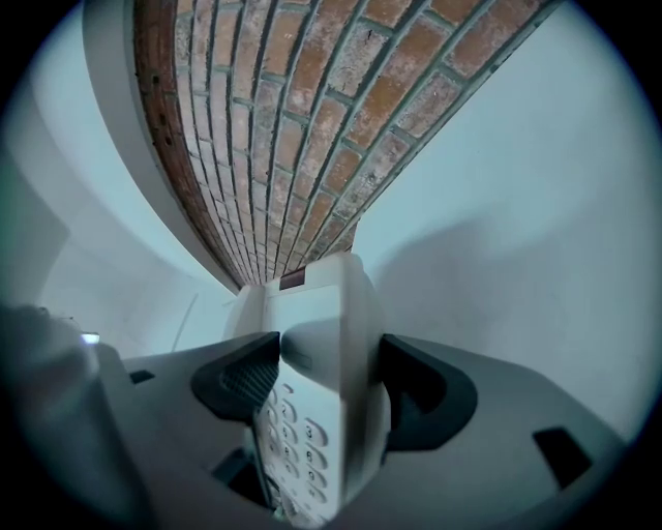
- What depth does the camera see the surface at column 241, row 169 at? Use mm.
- Roughly 341 millimeters.
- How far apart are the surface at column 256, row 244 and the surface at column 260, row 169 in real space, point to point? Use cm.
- Roughly 43.7 centimeters.
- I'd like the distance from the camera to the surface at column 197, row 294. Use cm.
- Roughly 199.0 centimeters.
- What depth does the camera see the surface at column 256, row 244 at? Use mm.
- Roughly 699 millimeters.
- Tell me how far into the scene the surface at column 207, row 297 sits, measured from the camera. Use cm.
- Roughly 204.1 centimeters.
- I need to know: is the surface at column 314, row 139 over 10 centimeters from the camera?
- Yep.
